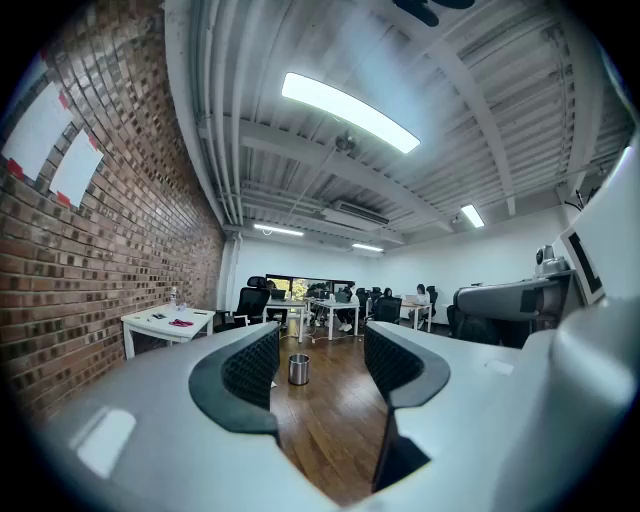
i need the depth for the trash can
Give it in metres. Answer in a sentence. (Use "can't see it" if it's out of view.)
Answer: It's 1.38 m away.
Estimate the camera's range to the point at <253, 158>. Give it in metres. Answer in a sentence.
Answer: The point at <253, 158> sits about 2.00 m away.
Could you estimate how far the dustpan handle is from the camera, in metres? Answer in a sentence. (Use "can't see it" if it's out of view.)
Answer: can't see it
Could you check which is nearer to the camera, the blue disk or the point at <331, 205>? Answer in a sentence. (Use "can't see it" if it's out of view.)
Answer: can't see it
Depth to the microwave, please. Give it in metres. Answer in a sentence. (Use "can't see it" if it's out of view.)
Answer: can't see it
